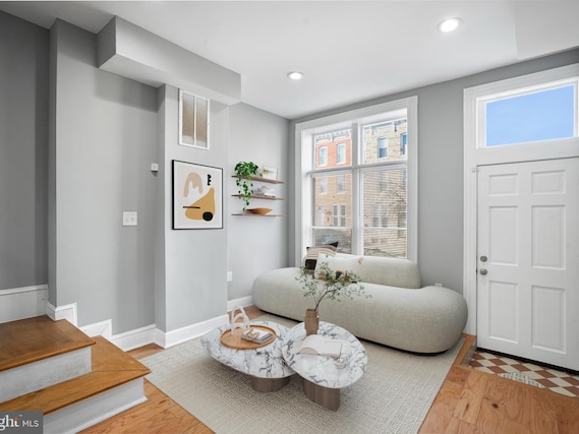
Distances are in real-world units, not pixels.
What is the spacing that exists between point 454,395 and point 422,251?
1.68m

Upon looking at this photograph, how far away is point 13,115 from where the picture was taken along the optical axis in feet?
7.94

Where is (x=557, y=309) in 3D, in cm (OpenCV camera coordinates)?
(240, 83, 266)

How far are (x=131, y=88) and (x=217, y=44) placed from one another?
911mm

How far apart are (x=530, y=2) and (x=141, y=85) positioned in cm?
305

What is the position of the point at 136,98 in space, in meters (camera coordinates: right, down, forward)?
(-1.44, -1.13, 2.94)

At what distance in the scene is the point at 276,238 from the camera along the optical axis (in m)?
4.62

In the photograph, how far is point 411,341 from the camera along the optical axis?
106 inches

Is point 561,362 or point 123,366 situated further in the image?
point 561,362

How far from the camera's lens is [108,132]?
275 cm

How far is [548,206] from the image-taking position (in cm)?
270

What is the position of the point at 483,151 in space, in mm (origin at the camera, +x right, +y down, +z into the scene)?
(1991, -667, 3065)

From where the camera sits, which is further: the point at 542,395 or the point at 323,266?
the point at 323,266

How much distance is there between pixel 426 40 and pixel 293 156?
251 centimetres

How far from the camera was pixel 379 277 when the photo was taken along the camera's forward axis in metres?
3.50

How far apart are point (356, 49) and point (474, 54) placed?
43.1 inches

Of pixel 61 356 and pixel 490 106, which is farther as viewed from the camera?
pixel 490 106

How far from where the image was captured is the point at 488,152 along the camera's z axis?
303cm

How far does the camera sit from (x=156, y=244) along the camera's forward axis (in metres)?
3.06

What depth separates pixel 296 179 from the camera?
15.3ft

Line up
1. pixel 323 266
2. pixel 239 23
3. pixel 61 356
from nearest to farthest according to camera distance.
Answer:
1. pixel 61 356
2. pixel 239 23
3. pixel 323 266

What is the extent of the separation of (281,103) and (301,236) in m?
1.91

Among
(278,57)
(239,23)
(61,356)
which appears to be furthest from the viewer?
(278,57)
